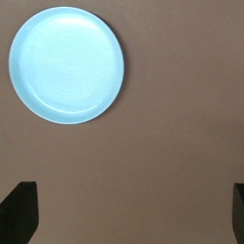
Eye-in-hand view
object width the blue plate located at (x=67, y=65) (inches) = 7.4
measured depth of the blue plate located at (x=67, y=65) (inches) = 20.9
